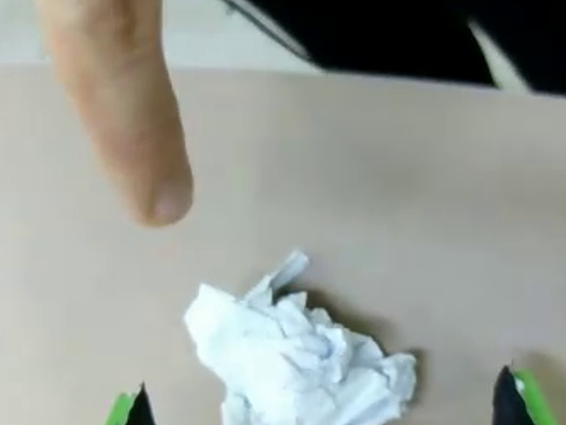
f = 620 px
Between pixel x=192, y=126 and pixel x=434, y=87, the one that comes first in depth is pixel x=434, y=87.
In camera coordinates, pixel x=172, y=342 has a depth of 207 mm.
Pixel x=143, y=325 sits 214 mm from the camera.
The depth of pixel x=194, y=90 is 221 mm.
